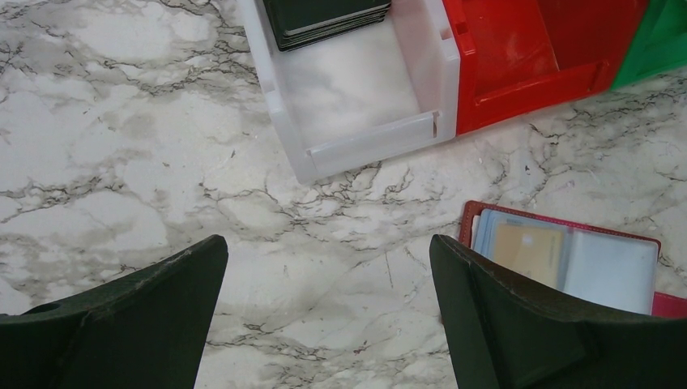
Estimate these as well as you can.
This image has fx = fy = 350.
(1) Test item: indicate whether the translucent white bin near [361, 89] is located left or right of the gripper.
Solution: Right.
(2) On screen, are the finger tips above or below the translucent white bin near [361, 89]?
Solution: Below.
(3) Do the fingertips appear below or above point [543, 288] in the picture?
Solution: Above.
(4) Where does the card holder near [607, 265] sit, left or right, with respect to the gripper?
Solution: Right.
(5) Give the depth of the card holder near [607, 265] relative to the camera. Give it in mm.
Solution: 271 mm.
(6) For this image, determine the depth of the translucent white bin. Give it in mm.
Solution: 285 mm.
